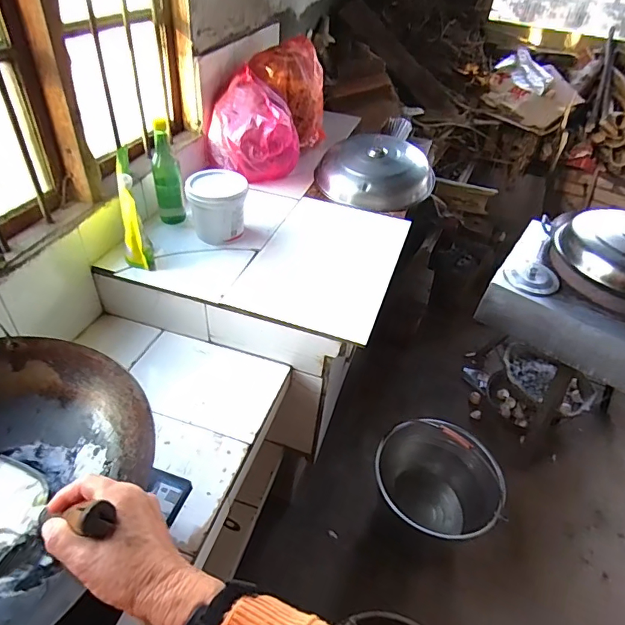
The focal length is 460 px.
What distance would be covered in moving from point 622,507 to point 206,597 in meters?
1.653

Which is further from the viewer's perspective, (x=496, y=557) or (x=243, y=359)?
(x=496, y=557)

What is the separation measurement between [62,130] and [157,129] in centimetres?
19.5

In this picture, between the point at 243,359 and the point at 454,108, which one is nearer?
the point at 243,359

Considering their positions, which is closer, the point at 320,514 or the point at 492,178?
the point at 320,514

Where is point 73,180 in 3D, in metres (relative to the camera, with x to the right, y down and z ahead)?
(-0.480, -0.264, 0.929)

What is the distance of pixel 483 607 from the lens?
121.7 cm

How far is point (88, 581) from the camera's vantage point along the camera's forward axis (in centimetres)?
31.7

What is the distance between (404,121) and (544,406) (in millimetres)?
1059

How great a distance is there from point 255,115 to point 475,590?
1.376 meters

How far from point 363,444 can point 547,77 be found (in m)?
2.170

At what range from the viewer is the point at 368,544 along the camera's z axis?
1.329 metres

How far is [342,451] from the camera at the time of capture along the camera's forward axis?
4.880 ft

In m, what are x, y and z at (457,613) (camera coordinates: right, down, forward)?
(0.381, 0.791, 1.216)

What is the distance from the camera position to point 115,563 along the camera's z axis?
32.3 centimetres

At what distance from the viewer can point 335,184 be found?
52.16 inches

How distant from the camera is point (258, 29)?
1.483 m

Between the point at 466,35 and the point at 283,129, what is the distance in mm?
1717

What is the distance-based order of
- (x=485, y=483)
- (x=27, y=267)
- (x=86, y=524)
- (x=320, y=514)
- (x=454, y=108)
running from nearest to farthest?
(x=86, y=524) → (x=27, y=267) → (x=485, y=483) → (x=320, y=514) → (x=454, y=108)

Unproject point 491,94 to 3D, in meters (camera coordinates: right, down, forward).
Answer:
(0.949, -1.160, 2.457)

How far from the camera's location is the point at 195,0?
1.115 meters

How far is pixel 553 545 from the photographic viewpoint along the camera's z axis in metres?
1.363

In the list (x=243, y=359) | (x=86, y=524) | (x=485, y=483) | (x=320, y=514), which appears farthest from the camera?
(x=320, y=514)
